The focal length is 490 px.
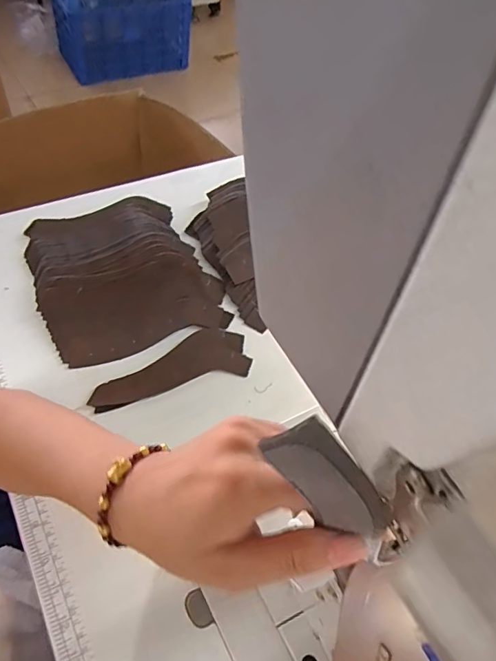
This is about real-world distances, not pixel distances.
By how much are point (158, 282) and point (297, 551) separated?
1.219 ft

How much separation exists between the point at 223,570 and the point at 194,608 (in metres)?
0.213

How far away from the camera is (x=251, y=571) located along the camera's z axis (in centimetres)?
18.9

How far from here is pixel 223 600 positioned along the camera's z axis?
14.43 inches

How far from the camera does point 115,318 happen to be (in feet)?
1.622

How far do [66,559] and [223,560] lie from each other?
0.241 meters

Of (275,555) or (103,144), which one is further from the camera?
(103,144)

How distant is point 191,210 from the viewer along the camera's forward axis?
24.55 inches

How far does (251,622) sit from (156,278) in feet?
1.082

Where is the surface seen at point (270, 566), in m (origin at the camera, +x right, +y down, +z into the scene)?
(0.008, 0.092, 0.188)

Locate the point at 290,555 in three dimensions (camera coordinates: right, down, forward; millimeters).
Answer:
(15, 86, 185)

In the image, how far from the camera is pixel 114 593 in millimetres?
359

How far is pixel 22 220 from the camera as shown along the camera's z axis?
0.569 meters

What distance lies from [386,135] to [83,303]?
384 mm

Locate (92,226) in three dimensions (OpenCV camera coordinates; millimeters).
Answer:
(-185, -122, 564)

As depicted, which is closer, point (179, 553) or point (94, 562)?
point (179, 553)

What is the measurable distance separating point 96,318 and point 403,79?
0.392m

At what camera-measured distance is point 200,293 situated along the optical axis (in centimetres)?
53.4

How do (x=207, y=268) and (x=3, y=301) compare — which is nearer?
(x=3, y=301)

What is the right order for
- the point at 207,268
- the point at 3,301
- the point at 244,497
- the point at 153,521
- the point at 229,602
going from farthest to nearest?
the point at 207,268 → the point at 3,301 → the point at 229,602 → the point at 153,521 → the point at 244,497

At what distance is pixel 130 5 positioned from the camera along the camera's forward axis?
6.997ft

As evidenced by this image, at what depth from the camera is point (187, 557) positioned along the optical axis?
0.193 meters

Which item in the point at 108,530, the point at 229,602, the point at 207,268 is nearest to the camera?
the point at 108,530
